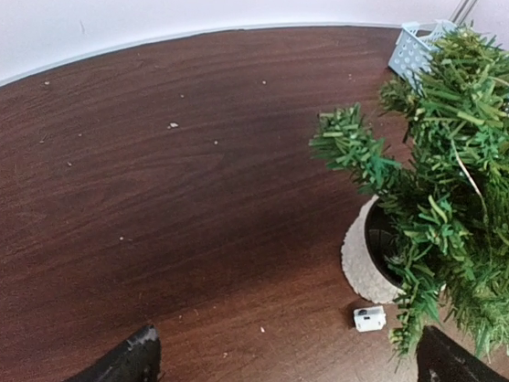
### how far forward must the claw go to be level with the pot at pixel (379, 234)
149 millimetres

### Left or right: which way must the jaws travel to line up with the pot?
Right

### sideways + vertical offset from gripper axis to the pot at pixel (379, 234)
75 millimetres to the right, 51 millimetres down

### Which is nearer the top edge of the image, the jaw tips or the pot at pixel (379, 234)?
The pot at pixel (379, 234)

